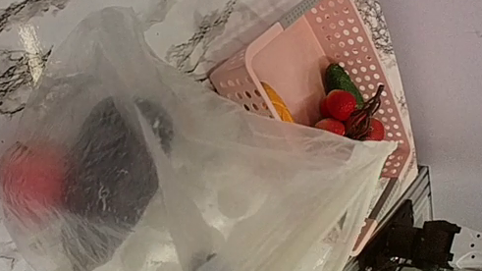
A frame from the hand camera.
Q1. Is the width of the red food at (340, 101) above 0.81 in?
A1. yes

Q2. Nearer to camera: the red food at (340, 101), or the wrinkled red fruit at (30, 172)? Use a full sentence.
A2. The red food at (340, 101) and the wrinkled red fruit at (30, 172) differ in depth, and the closer of them is the wrinkled red fruit.

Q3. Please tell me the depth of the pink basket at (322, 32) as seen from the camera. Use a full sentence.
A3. In this image, the depth of the pink basket at (322, 32) is roughly 17.6 in.

